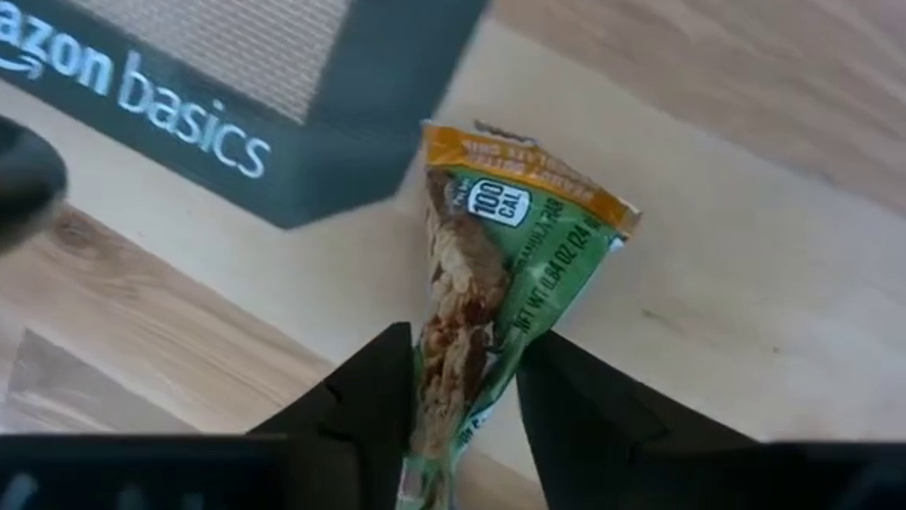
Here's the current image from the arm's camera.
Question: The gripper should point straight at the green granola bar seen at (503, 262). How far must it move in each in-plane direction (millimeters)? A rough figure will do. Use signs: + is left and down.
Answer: -5, -23

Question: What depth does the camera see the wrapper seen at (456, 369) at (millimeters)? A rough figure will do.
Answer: 92

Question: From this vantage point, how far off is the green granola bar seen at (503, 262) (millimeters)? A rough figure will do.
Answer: 93

